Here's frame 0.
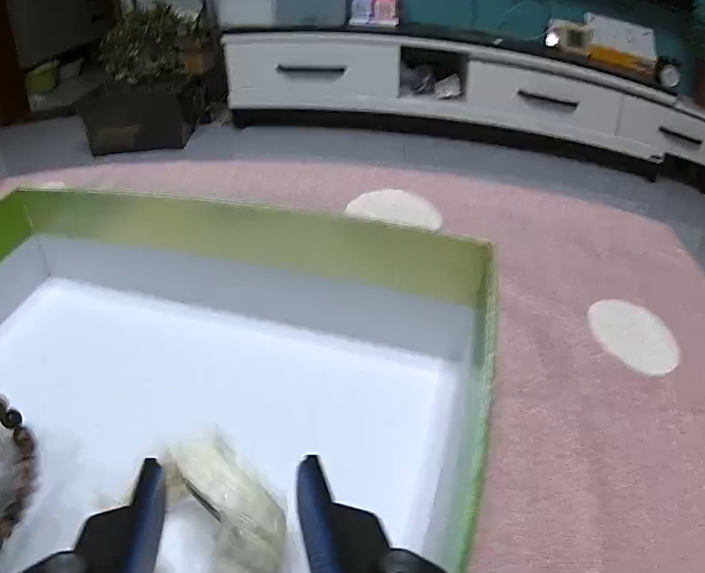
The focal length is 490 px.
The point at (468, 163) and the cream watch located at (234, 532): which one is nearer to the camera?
The cream watch located at (234, 532).
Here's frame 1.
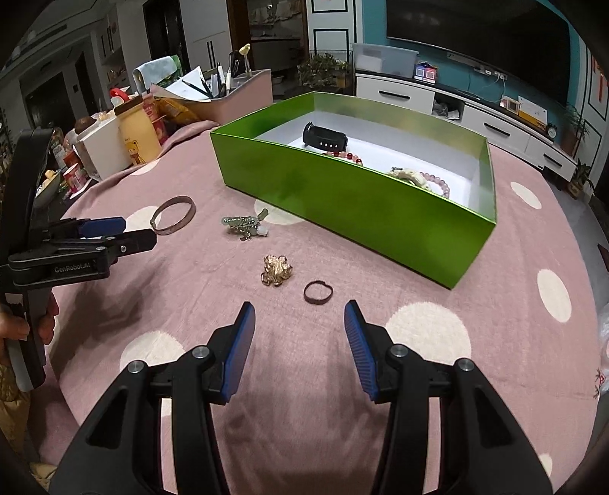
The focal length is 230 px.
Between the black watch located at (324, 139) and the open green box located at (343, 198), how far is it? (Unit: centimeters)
Approximately 15.8 cm.
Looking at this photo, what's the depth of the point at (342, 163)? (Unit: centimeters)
Approximately 15.2 cm.
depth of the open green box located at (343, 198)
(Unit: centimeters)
Approximately 17.5 cm.
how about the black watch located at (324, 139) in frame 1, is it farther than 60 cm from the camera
No.
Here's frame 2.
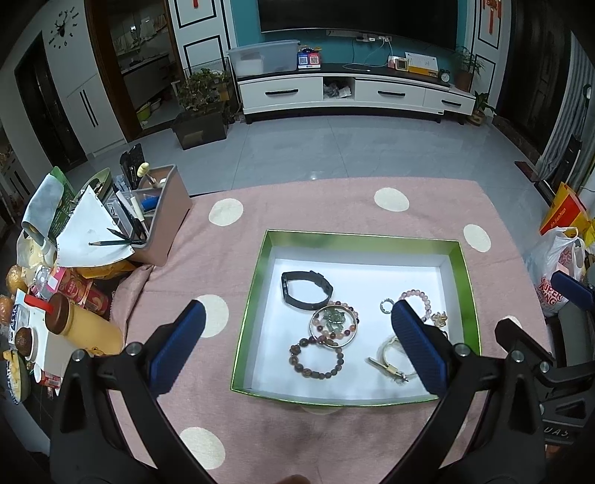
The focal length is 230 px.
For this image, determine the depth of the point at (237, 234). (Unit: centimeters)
Approximately 39.8 cm.
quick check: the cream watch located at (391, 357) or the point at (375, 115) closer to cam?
The cream watch located at (391, 357).
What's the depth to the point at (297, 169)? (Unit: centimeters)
Approximately 122.6 cm.
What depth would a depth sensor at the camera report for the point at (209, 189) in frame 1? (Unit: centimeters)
Approximately 27.8 cm.
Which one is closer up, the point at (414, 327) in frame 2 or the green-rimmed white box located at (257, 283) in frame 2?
The point at (414, 327) in frame 2.
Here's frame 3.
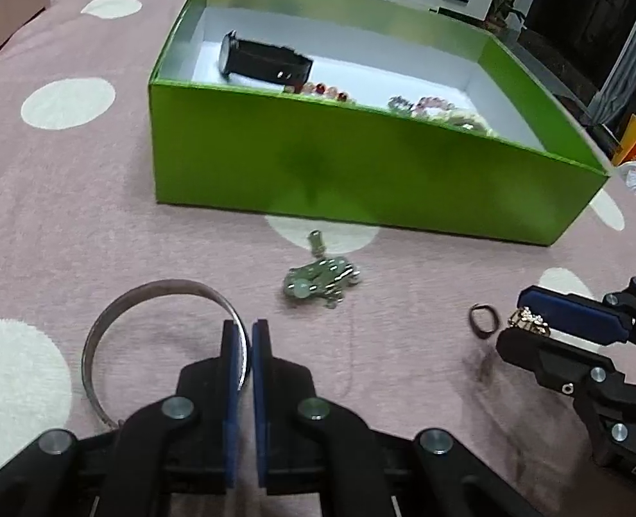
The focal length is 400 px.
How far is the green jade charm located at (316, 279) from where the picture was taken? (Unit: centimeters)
Approximately 17.5 cm.
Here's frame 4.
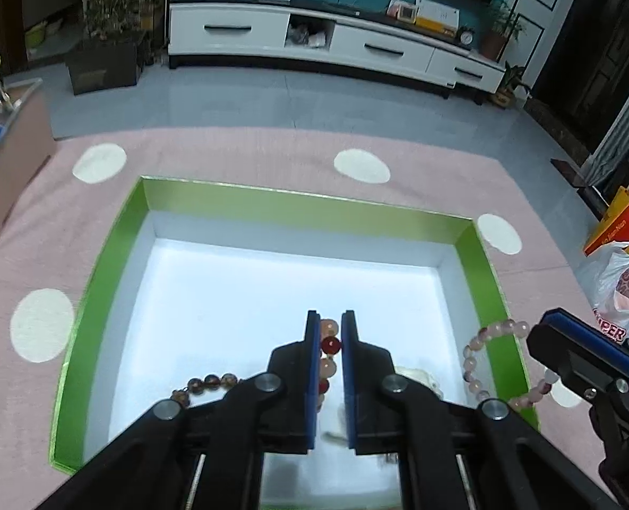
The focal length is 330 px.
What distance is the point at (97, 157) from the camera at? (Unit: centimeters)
Approximately 32.1 cm.
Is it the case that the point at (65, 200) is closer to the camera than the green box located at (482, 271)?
No.
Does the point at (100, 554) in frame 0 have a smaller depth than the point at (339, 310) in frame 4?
Yes.
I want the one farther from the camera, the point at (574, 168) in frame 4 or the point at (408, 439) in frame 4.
The point at (574, 168) in frame 4.
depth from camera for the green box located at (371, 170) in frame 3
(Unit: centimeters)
Approximately 18.7 cm.
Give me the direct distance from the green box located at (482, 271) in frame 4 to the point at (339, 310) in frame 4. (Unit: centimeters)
Approximately 12.1 cm.
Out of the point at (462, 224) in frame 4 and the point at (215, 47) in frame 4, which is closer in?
The point at (462, 224) in frame 4.
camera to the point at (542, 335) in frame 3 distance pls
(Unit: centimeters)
Approximately 14.6 cm.
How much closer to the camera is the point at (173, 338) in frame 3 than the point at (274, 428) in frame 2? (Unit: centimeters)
5.3 cm.
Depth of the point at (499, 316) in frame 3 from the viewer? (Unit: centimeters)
Approximately 21.2 cm.
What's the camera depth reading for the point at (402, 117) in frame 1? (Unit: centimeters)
Approximately 26.9 cm.
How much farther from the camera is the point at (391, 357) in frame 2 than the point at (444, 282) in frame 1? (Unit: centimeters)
8.9 cm.
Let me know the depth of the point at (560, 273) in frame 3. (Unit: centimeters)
Approximately 25.2 cm.
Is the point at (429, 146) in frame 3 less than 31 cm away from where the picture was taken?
Yes.
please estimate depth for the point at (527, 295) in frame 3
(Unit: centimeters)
Approximately 17.2 cm.
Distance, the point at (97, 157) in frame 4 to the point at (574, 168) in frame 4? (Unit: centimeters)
Approximately 256.3 cm.
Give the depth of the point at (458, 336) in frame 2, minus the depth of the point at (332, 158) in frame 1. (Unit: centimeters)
7.3 cm.
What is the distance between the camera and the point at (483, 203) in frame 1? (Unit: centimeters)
Approximately 15.2 cm.
